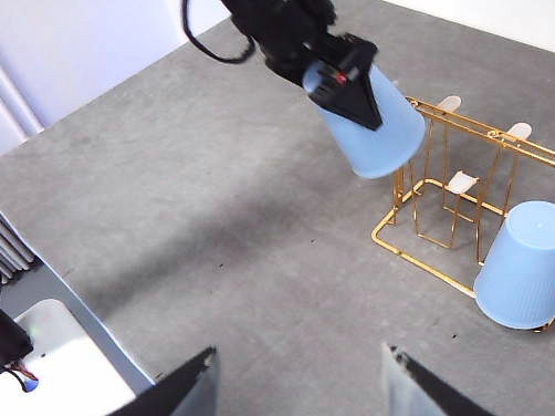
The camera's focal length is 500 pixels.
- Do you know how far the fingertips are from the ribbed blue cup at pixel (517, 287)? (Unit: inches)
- The ribbed blue cup at pixel (517, 287) sits 14.9 in from the gripper's fingertips.
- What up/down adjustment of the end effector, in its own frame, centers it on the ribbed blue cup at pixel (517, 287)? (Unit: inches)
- In the gripper's own frame, the vertical correction needed to align with the ribbed blue cup at pixel (517, 287) is 4.4 in down.
